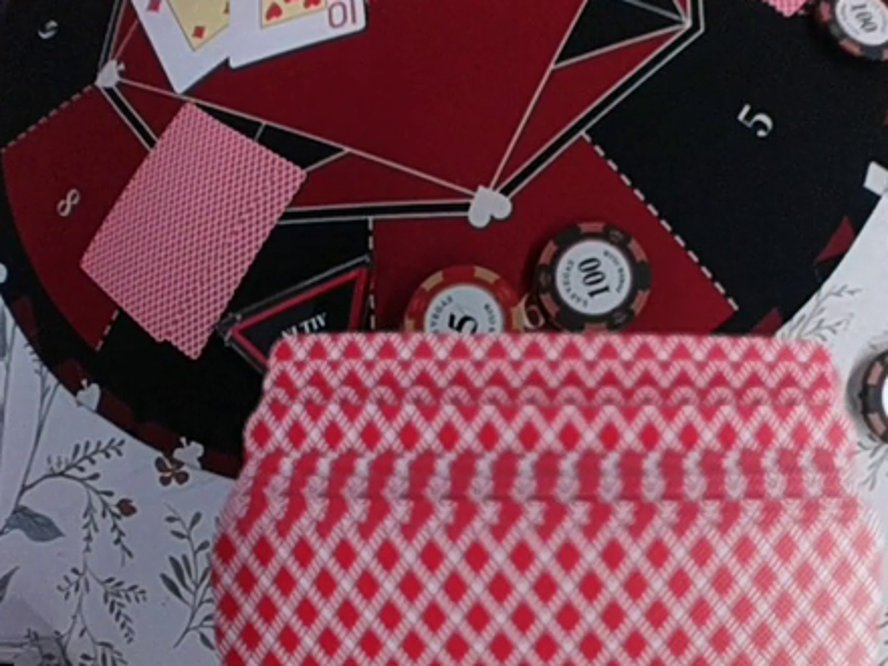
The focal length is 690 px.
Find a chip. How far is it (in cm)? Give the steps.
Pixel: (590, 273)
Endpoints: (535, 276), (650, 276)
Size in pixels = 650 − 535 = 115 px
Real size ≈ 4.0 cm
Depth = focal length × real size ÷ size in pixels = 690 × 4.0 ÷ 115 = 24.0 cm
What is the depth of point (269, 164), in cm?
25.1
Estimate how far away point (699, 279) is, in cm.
24.5
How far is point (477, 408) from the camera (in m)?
0.067
